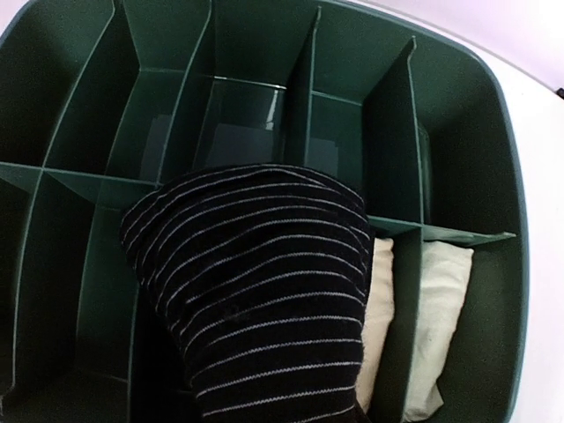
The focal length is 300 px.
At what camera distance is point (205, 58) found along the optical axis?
0.520ft

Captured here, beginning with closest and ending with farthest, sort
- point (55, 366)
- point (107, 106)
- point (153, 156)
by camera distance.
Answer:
point (55, 366), point (107, 106), point (153, 156)

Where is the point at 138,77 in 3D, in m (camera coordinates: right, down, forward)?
(-0.100, -0.099, 0.192)

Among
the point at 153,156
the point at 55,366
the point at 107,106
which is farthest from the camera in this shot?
the point at 153,156

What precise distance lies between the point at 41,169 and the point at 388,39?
0.640ft

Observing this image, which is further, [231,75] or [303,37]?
[231,75]

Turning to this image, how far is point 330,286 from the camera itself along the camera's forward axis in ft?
0.220

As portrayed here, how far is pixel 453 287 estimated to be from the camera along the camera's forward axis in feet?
0.473

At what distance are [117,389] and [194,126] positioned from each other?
0.532 feet

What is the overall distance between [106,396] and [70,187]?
0.381ft

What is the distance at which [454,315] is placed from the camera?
14.1 cm

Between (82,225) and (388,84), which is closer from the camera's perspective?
(82,225)

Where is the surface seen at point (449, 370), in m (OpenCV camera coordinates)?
(0.097, 0.088, 0.134)

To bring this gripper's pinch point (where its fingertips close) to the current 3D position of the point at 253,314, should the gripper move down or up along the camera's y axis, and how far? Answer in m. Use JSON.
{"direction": "up", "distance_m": 0.030}

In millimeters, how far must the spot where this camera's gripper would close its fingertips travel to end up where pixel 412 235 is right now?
88

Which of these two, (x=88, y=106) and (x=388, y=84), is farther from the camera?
(x=388, y=84)

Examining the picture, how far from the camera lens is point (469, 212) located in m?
0.161

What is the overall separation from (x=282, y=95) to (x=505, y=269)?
0.181 metres

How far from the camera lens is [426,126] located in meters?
0.210

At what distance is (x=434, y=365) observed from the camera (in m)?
0.135

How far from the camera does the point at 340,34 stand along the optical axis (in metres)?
0.154

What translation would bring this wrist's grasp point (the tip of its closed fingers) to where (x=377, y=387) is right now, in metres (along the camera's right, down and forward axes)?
(0.053, 0.038, 0.039)

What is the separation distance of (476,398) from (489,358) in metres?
0.022

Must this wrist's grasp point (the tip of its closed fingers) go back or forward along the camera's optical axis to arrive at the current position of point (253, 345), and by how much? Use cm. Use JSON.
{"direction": "back", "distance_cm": 3.4}

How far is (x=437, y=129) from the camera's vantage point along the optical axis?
0.673 feet

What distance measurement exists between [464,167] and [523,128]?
0.208 meters

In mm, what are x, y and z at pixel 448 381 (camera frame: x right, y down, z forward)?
(96, 94, 132)
